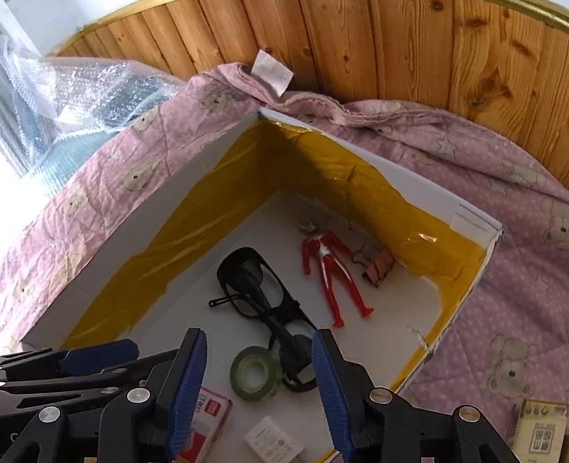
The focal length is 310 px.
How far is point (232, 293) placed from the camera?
29.6 centimetres

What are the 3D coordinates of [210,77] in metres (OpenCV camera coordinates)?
(-0.116, -0.256, 0.452)

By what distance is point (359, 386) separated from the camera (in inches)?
3.22

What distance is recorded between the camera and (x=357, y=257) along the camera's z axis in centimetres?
29.2

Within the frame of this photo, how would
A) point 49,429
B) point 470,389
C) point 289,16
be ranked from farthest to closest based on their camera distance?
point 289,16 > point 470,389 > point 49,429

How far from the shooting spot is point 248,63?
17.26 inches

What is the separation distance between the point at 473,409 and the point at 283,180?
29.3 centimetres

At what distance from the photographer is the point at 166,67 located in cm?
57.0

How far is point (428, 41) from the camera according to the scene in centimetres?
25.2

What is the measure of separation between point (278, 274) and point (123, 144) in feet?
1.164

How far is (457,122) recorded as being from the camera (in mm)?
297

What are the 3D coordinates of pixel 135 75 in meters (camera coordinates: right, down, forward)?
(-0.306, -0.340, 0.538)

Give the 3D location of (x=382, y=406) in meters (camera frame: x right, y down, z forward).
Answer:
(0.028, 0.046, 0.070)

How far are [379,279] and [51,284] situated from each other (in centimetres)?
46.0

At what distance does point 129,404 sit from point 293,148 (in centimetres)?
24.8

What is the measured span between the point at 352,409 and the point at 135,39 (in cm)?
75.7

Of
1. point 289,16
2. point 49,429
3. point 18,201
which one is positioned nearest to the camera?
point 49,429

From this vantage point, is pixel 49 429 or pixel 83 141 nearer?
pixel 49 429

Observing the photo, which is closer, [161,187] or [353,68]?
[161,187]

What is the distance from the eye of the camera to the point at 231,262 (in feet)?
0.967

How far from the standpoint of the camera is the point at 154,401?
69 mm

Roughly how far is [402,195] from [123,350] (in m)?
0.228
